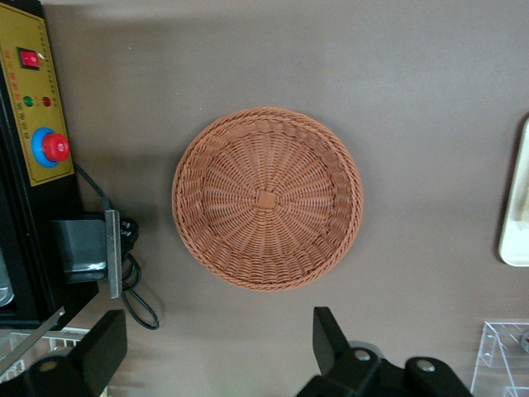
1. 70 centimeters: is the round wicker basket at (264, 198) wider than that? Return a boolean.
False
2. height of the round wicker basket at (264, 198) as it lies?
It's 5.8 centimeters tall.
